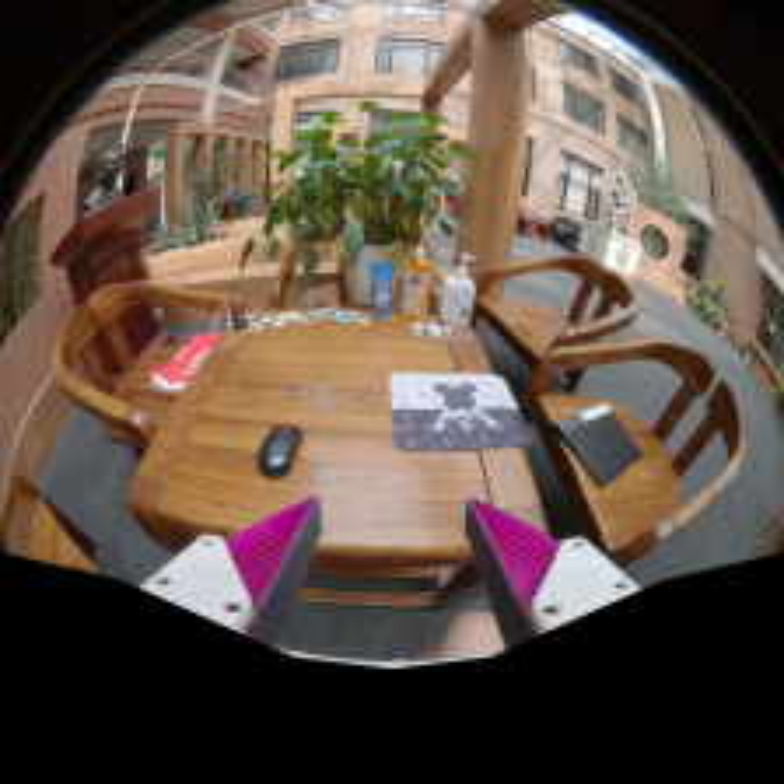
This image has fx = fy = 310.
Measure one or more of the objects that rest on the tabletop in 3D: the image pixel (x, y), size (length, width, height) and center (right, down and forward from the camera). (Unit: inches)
black computer mouse: [278, 449], [3.5, 2.1, 1.1], [-6.8, 3.6, 17.7] in

